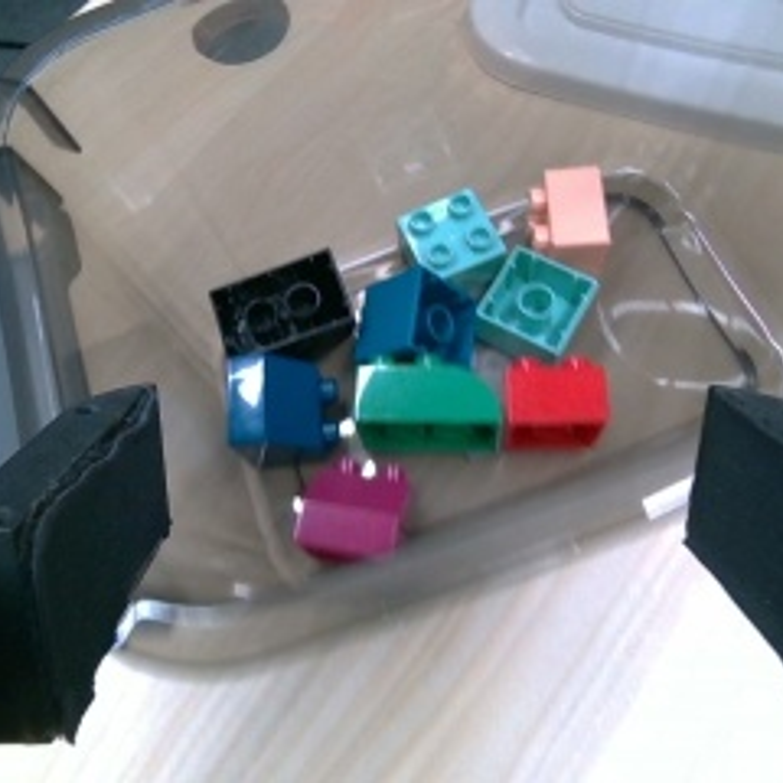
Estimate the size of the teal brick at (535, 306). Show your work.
Physical span ≈ 3.6 cm
Edge pixels: (511, 354), (557, 264)
Span in pixels = sqrt((557 - 511)^2 + (354 - 264)^2) = 101 px
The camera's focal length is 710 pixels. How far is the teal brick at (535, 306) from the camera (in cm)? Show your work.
Distance = focal length * physical span / span in pixels = 710 * 3.6 / 101 = 25.3 cm
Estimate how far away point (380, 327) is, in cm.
25.0
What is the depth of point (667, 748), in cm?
21.9
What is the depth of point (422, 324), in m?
0.245
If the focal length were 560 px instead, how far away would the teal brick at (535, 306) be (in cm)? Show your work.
Distance = focal length * physical span / span in pixels = 560 * 3.6 / 101 = 20.0 cm
